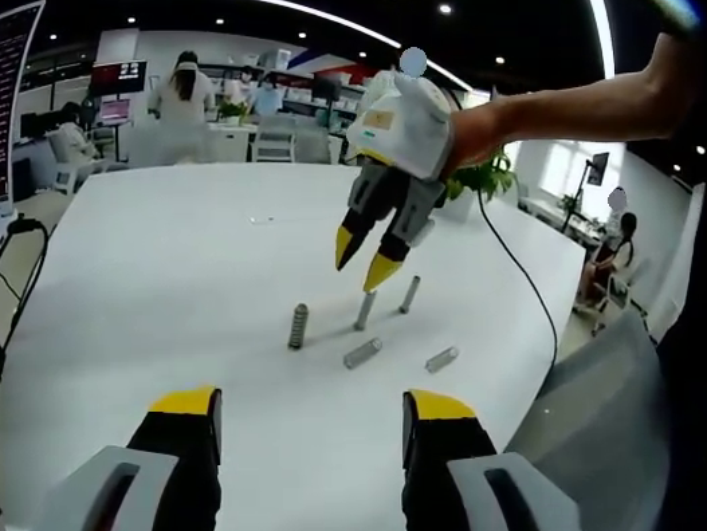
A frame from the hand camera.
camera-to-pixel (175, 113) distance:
1739 millimeters
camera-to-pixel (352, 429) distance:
228 millimeters
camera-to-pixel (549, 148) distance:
4073 millimeters
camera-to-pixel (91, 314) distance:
233 millimeters
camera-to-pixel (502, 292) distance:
543 millimeters
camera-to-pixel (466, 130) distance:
221 millimeters
